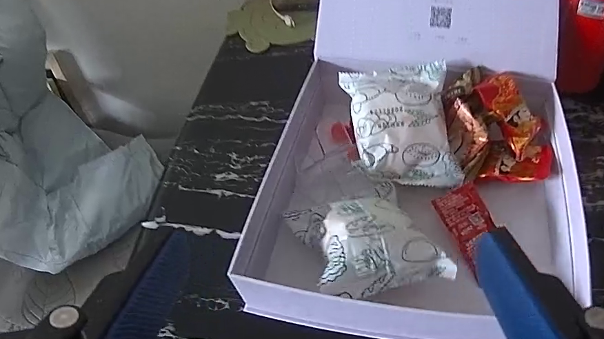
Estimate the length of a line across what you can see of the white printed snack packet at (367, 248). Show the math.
Physical span ~ 7.3 cm
Endpoints: (323, 248), (440, 248)
Span in the image = 440 - 323 = 117 px
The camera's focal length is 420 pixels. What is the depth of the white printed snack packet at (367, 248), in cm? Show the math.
Distance = focal length * physical span / span in the image = 420 * 7.3 / 117 = 26.2 cm
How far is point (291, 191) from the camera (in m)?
0.34
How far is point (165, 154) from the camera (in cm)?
75.6
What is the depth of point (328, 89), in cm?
40.8
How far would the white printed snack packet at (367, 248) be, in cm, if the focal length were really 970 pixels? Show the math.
Distance = focal length * physical span / span in the image = 970 * 7.3 / 117 = 60.5 cm
